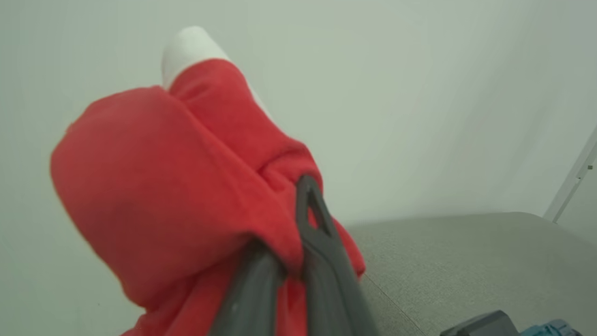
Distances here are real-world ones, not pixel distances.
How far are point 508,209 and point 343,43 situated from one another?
3.484ft

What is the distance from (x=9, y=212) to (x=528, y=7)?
1.084 meters

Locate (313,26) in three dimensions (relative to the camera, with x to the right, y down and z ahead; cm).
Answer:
(2.6, -22.6, 53.0)

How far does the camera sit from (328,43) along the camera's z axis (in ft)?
1.834

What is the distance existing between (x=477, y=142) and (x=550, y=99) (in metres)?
0.337

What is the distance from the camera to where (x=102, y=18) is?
38.4 centimetres

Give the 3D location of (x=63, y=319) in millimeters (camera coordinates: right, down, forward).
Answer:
(-395, 256, 529)

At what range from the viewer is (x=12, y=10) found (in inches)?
13.28

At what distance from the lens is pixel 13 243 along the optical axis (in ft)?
1.434

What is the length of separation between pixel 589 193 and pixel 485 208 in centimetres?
46.7

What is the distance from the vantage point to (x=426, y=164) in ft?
2.791

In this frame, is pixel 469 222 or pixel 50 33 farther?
pixel 469 222

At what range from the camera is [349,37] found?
1.886 ft

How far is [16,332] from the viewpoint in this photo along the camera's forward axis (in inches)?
19.50

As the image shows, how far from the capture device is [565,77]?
1010 millimetres

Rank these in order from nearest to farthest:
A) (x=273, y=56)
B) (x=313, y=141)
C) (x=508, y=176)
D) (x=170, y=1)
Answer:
1. (x=170, y=1)
2. (x=273, y=56)
3. (x=313, y=141)
4. (x=508, y=176)

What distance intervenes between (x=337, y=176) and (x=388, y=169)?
14.9 cm

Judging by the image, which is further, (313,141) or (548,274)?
(548,274)

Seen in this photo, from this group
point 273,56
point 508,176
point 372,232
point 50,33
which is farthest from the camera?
point 508,176

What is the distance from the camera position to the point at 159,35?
425 mm

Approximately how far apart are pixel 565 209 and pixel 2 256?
1.770 metres

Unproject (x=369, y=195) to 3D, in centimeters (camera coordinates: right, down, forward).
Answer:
(17.3, 6.8, 79.6)
